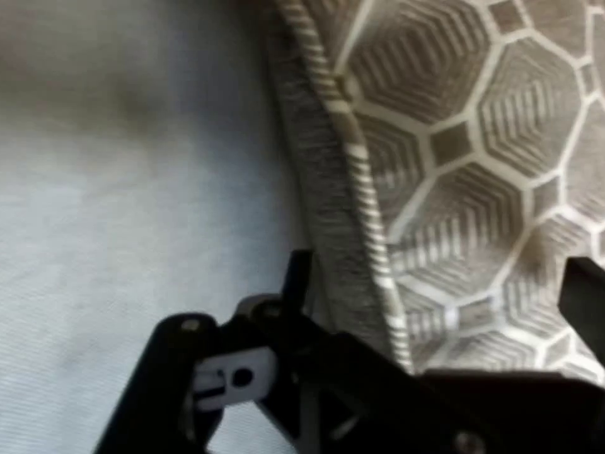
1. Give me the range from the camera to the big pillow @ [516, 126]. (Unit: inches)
Estimated at 6.2 in.
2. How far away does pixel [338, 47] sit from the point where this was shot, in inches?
5.8 in.
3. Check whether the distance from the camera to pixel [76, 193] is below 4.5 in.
no
